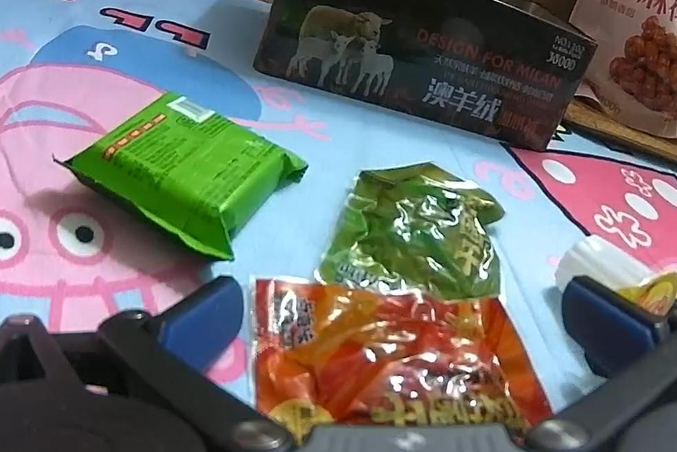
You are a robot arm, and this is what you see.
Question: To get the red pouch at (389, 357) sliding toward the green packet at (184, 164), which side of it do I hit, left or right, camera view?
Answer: right

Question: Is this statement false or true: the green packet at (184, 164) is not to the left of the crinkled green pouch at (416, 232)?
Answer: false

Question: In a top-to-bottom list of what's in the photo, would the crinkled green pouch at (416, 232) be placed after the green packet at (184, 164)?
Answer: yes

